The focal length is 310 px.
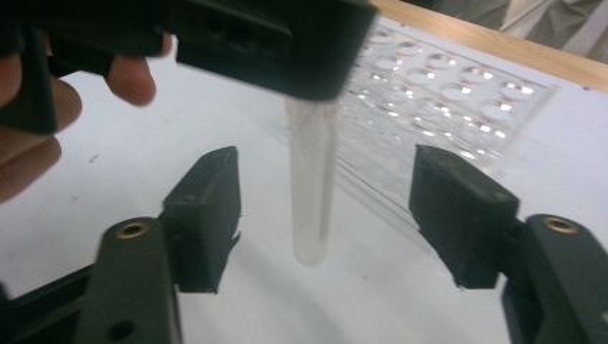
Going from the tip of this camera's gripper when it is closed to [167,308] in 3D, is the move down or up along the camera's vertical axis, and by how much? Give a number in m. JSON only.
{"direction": "down", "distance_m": 0.016}

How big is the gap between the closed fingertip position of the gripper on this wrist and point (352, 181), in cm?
12.2

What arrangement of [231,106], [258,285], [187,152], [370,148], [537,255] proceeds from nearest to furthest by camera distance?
[537,255]
[258,285]
[370,148]
[187,152]
[231,106]

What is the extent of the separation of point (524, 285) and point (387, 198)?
151mm

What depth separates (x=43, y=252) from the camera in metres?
0.20

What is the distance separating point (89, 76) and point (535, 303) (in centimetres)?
41.5

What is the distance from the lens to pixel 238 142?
0.26 metres

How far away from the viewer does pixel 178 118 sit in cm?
28.7

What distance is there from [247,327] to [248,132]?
157 mm

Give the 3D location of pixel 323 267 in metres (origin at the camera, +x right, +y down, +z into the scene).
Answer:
(0.012, 0.058, 0.189)

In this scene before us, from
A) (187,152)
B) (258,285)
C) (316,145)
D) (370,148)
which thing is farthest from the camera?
(187,152)

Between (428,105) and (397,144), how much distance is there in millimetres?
30

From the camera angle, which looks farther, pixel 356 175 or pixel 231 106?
pixel 231 106

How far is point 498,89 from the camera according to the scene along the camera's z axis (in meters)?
0.18

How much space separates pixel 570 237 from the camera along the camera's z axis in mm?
66

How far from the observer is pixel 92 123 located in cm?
28.6

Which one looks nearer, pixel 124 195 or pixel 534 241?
pixel 534 241

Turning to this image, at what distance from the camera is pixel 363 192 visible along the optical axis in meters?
0.22

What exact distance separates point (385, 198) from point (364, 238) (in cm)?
3.6

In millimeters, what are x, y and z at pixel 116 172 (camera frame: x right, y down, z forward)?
(-148, 1, 246)

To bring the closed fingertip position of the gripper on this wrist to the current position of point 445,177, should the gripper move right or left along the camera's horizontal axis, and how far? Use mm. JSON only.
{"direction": "right", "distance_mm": 31}

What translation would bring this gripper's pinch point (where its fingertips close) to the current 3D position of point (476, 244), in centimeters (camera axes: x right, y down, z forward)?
(3.4, 1.2, -3.5)

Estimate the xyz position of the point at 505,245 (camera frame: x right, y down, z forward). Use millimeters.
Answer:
(49, 18, 75)

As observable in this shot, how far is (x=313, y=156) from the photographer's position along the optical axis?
0.336 feet

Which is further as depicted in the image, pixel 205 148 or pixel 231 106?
pixel 231 106

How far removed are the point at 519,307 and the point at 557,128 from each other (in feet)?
0.84

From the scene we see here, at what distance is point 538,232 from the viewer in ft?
0.22
